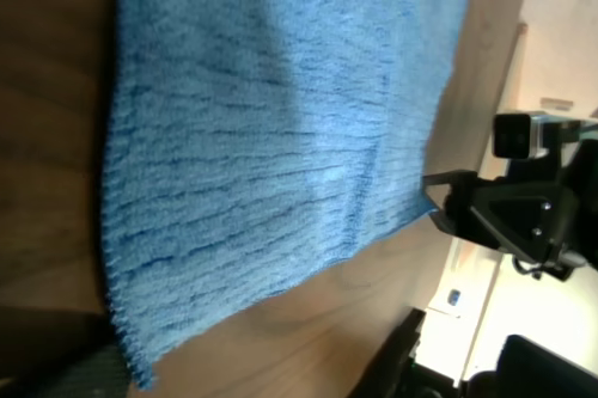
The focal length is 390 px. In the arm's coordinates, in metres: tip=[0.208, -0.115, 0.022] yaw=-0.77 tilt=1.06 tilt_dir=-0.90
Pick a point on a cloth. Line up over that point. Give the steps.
Cloth: at (276, 93)
Where the gripper would land: (189, 297)
Error right in the picture ≈ 0.050 m
Error up in the picture ≈ 0.046 m
Picture right, in the arm's axes = (cos(yaw), sin(yaw)) = (cos(-0.77), sin(-0.77)) = (0.718, -0.696)
Picture up, in the arm's axes = (-sin(yaw), cos(yaw)) = (0.696, 0.718)
Move = error right × picture right + error up × picture up = 0.050 × (0.718, -0.696) + 0.046 × (0.696, 0.718) = (0.068, -0.002) m
New position = tip + move = (0.208, -0.115) + (0.068, -0.002) = (0.276, -0.117) m
Length of the move = √(0.068² + (-0.002)²) = 0.068 m
Lined up before the move (within 0.02 m)? 0.068 ≥ 0.02, so no
